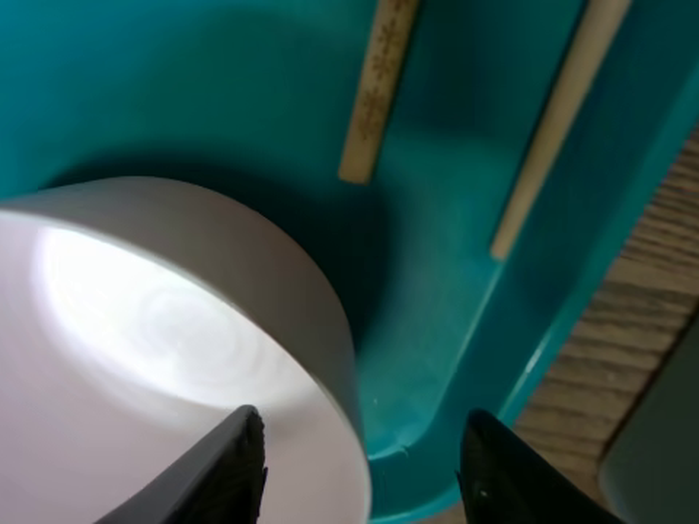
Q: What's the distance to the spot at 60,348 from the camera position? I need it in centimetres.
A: 14.6 centimetres
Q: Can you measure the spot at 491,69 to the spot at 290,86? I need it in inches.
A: 1.7 inches
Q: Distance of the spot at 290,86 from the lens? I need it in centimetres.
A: 10.8 centimetres
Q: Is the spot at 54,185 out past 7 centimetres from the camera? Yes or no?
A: yes
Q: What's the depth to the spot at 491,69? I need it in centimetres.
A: 10.0 centimetres
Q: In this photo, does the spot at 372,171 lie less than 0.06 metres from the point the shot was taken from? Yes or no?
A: no
